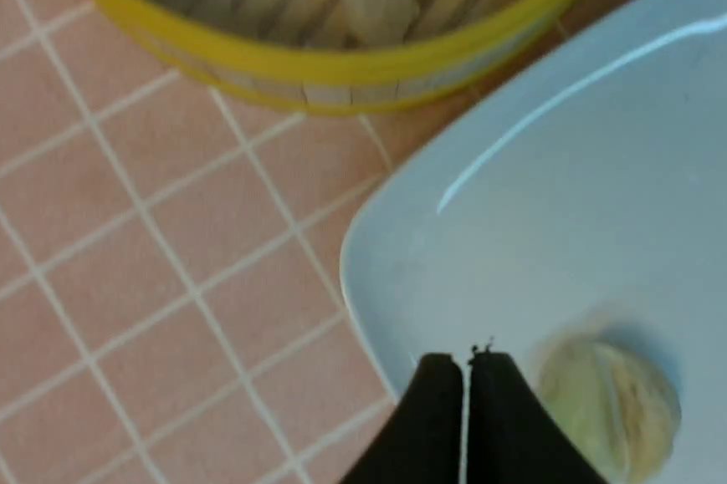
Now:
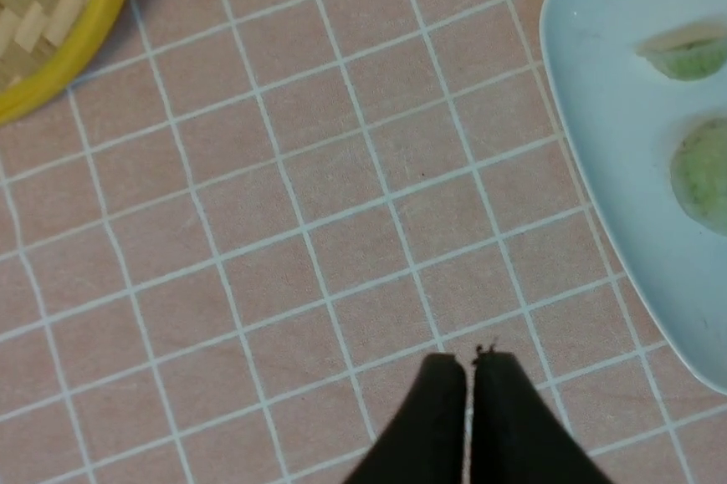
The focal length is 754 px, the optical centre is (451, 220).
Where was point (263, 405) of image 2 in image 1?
out of view
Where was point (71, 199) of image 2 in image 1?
out of view
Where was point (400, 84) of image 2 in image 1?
[177, 371]
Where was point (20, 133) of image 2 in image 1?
out of view
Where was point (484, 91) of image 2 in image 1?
[291, 358]
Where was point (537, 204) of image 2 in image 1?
out of view
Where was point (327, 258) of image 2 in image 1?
out of view
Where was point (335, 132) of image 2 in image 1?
[101, 455]
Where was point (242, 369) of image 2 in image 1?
out of view
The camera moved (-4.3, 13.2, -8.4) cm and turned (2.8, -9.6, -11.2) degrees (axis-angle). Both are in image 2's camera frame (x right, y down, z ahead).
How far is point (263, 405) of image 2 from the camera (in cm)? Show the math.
Match in image 1: out of view, so can't triangulate
Depth by eye: about 38.9 cm
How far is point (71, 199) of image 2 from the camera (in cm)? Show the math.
Match in image 1: out of view, so can't triangulate
Depth by eye: about 40.3 cm
